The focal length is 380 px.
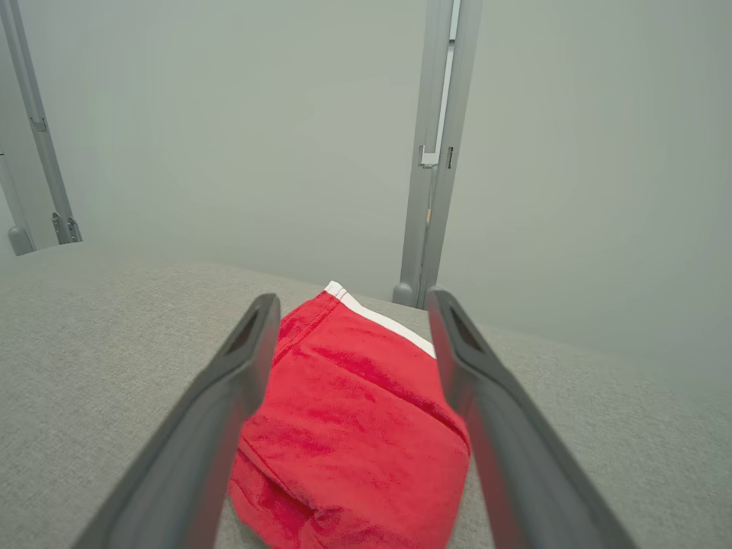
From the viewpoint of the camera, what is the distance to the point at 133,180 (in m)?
0.88

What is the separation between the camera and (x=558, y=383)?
0.33m

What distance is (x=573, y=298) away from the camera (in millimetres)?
666

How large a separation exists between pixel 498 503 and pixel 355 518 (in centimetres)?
12.0

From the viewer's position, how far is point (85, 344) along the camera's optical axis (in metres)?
0.32

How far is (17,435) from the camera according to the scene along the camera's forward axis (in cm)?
23.4

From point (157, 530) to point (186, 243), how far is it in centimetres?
96.1

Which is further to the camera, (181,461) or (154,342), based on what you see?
(154,342)

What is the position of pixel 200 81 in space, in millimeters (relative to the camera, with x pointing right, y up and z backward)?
(-324, 380, -715)

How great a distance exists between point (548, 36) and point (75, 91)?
98.4cm

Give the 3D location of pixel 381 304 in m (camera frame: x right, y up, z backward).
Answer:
(0.019, -0.037, -0.463)

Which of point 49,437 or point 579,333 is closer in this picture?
point 49,437

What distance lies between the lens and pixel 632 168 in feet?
1.84

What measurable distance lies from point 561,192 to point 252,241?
0.61 metres

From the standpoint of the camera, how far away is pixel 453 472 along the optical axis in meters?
0.20

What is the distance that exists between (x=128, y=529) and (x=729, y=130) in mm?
720

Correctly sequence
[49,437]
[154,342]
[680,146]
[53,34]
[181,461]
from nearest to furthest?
[181,461]
[49,437]
[154,342]
[680,146]
[53,34]

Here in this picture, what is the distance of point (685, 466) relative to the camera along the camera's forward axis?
256mm

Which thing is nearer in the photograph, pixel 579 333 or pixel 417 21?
pixel 417 21

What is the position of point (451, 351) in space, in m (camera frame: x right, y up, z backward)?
(0.020, -0.018, -0.090)

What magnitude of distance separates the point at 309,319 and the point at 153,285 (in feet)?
0.82

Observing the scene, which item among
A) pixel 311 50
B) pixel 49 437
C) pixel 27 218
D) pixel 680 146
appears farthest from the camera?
pixel 27 218

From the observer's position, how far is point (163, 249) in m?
0.94
